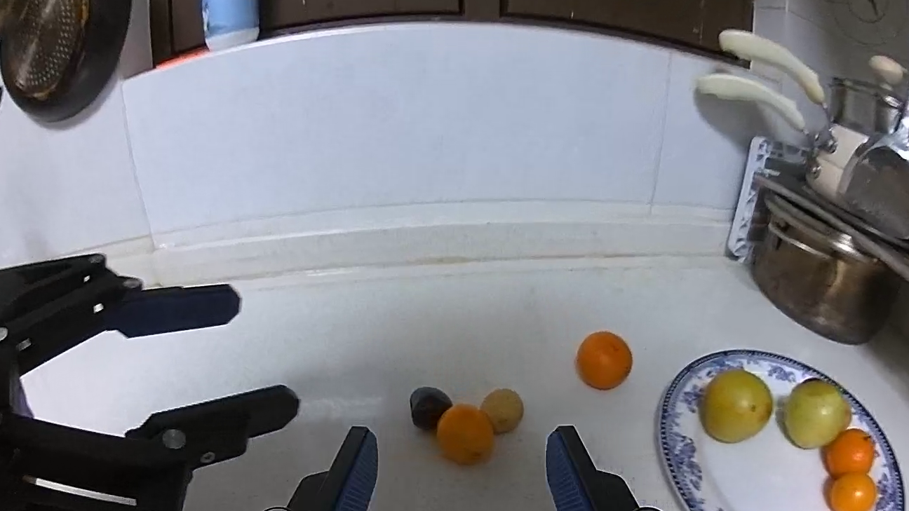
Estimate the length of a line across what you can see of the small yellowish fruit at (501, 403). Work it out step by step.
Physical size ≈ 2.6 cm
Edge pixels: (493, 390), (515, 428)
Apparent size = √((515 − 493)² + (428 − 390)²) = 44 px
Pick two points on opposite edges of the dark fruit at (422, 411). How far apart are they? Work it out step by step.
Physical size ≈ 2.6 cm
Edge pixels: (414, 424), (438, 389)
Apparent size = √((438 − 414)² + (424 − 389)²) = 42 px
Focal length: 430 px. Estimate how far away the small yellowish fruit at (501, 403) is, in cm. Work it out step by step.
Depth = focal length × physical size / apparent size = 430 × 2.6 / 44 = 25.4 cm
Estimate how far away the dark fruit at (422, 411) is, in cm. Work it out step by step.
Depth = focal length × physical size / apparent size = 430 × 2.6 / 42 = 26.6 cm
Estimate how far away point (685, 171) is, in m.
0.434
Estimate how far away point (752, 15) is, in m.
0.372
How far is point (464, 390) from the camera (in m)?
0.294
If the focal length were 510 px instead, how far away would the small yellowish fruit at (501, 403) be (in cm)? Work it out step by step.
Depth = focal length × physical size / apparent size = 510 × 2.6 / 44 = 30.1 cm
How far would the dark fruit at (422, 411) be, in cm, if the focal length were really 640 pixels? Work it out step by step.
Depth = focal length × physical size / apparent size = 640 × 2.6 / 42 = 39.6 cm
